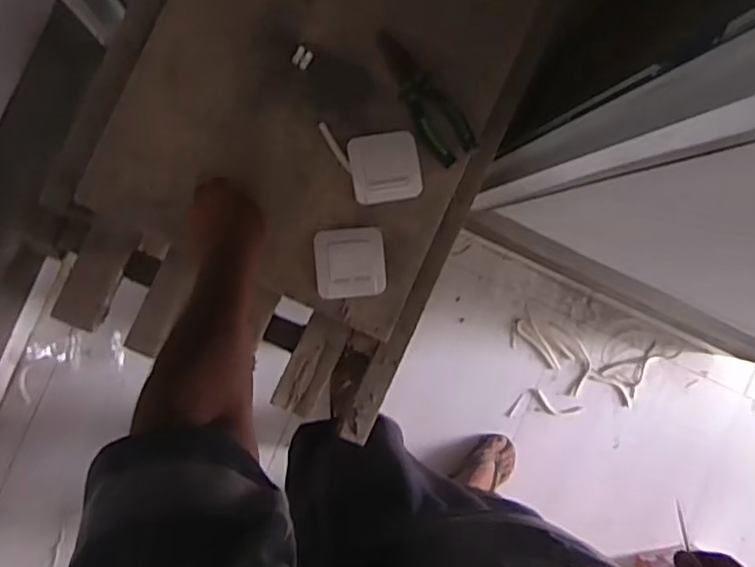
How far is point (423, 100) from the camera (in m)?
0.707
